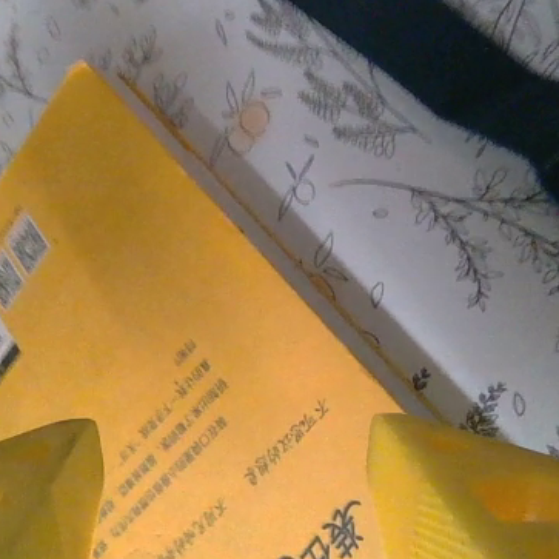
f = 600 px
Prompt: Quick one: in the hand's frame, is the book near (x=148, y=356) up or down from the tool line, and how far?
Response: You'd move 1.7 inches down.

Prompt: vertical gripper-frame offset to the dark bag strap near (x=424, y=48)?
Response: You need 1.7 inches up.

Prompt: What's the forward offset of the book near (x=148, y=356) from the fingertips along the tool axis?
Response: Roughly 3.0 inches.

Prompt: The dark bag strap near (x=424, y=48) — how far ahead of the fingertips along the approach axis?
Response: I'd say 3.8 inches.

